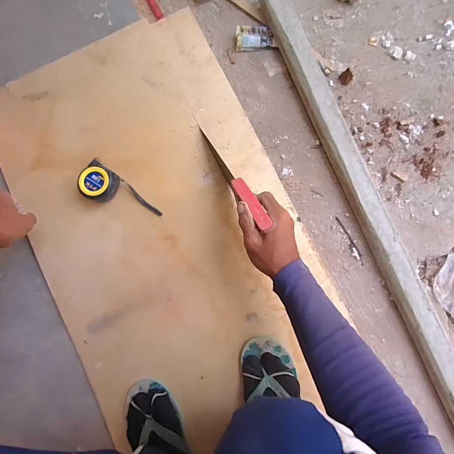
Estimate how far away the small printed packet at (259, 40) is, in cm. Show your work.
Endpoints: (235, 46), (277, 46)
Actual span ≈ 10.2 cm
Span in pixels = 277 - 235 = 42 px
Focal length ≈ 280 px
Depth = focal length * actual span / span in pixels = 280 * 10.2 / 42 = 68.0 cm
